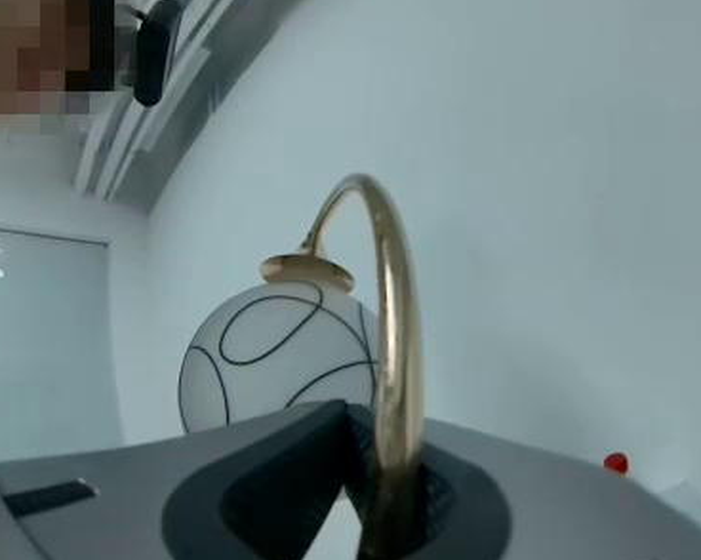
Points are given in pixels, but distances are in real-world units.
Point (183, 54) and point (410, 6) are 1.079 m apart.
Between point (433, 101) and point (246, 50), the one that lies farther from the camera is point (246, 50).
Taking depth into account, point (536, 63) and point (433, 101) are 0.255 m apart.
